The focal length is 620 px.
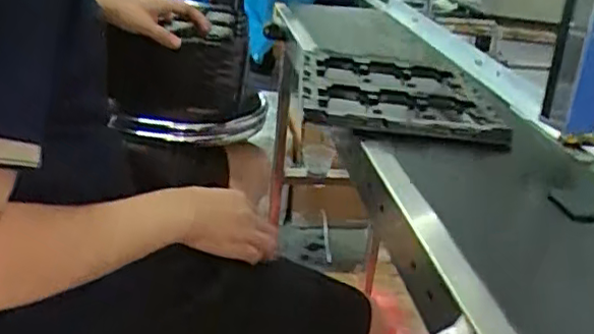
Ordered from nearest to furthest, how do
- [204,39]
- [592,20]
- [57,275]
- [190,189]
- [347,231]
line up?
[57,275], [592,20], [190,189], [204,39], [347,231]

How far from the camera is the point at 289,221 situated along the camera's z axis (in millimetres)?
2169

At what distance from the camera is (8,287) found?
48.4 centimetres

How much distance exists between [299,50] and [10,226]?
2.121ft

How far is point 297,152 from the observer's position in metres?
1.679

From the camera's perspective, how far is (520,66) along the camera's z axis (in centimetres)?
105.4

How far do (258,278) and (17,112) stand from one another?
0.361 m

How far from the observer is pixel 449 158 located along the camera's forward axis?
717 millimetres

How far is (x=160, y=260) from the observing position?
61.6 centimetres

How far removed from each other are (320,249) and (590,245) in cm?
151.7

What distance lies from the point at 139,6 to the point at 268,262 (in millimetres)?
379

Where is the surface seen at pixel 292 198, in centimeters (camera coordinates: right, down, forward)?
(-1.6, 10.7, 214.3)

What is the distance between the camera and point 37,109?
0.429m

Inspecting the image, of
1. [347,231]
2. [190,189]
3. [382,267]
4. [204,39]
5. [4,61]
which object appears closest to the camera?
[4,61]

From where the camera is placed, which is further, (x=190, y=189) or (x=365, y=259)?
(x=365, y=259)

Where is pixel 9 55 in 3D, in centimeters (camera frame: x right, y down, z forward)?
(-19.4, -7.5, 42.0)

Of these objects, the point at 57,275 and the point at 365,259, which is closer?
the point at 57,275

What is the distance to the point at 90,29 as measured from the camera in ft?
1.668

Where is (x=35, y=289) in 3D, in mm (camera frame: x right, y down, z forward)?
(-211, 99, 501)

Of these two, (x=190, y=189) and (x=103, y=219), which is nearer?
(x=103, y=219)

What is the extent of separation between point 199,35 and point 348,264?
1336 mm

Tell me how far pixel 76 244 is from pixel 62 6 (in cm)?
20.2

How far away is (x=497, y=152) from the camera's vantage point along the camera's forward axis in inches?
27.54
